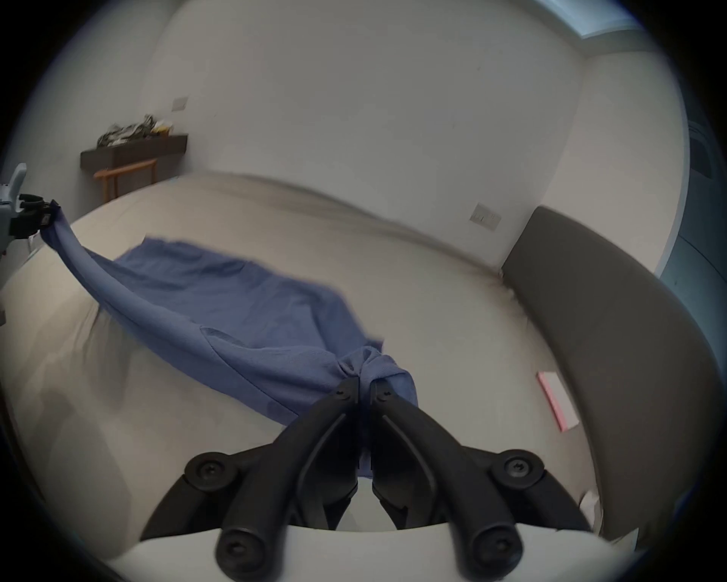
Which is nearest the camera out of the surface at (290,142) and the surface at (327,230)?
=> surface at (327,230)
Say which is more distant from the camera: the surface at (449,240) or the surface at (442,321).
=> surface at (449,240)
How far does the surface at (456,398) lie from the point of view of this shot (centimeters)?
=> 35.6
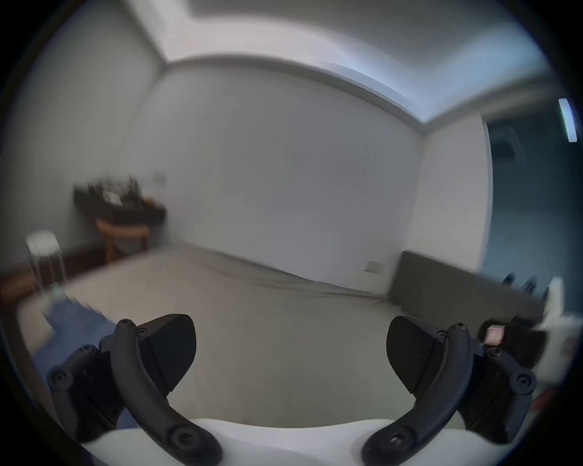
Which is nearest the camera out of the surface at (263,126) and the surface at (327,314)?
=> surface at (327,314)
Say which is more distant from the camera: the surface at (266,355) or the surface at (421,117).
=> surface at (421,117)
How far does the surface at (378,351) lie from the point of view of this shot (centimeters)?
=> 65.4
